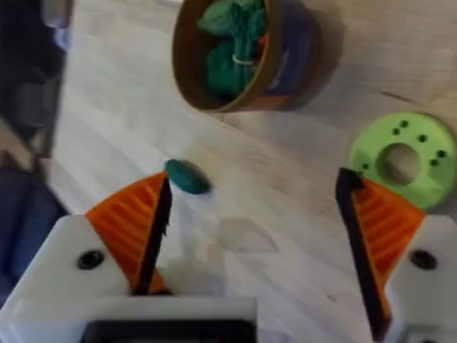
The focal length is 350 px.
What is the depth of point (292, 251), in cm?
39.7
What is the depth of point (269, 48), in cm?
28.4
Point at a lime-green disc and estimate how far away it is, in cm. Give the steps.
Location: (411, 129)
Edges: (365, 128), (456, 180)
Apparent size = sqrt((456 - 365)^2 + (180 - 128)^2) = 105 px
Real size: about 8.3 cm
Distance = focal length * real size / apparent size = 350 * 8.3 / 105 = 27.7 cm
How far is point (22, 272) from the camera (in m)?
1.069
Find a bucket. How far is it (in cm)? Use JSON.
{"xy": [287, 65], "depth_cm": 30.9}
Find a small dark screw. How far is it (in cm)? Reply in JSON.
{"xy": [422, 258], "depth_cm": 15.5}
